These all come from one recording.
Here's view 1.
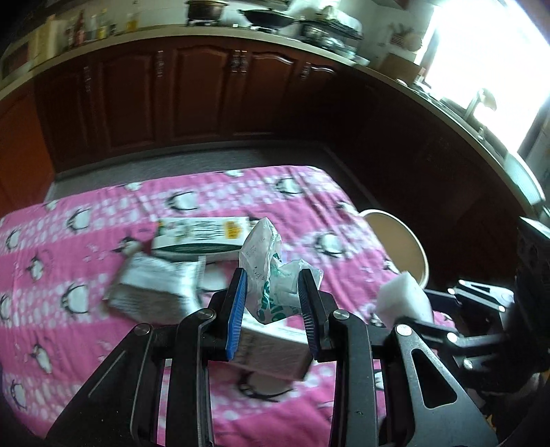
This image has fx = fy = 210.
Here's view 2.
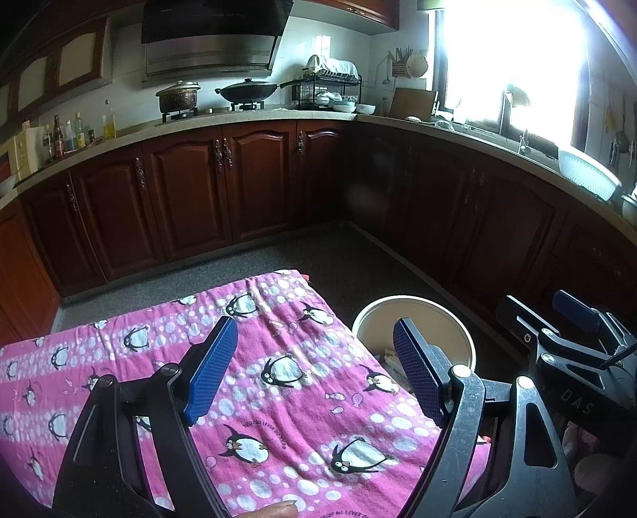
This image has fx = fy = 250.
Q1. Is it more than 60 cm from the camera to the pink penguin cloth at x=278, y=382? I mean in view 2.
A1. No.

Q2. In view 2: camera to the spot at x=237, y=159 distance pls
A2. Roughly 110.8 cm.

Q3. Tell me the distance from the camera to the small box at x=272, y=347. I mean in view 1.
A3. Roughly 17.8 cm.

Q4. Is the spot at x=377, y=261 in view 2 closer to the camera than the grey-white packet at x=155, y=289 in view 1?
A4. No.

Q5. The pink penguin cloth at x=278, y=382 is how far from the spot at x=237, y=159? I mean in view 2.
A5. Roughly 111.3 cm.

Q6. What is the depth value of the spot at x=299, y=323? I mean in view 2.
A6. Roughly 35.8 cm.

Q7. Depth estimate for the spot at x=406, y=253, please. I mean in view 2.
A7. Roughly 132.4 cm.

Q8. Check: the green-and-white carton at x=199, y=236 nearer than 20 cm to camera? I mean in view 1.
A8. No.

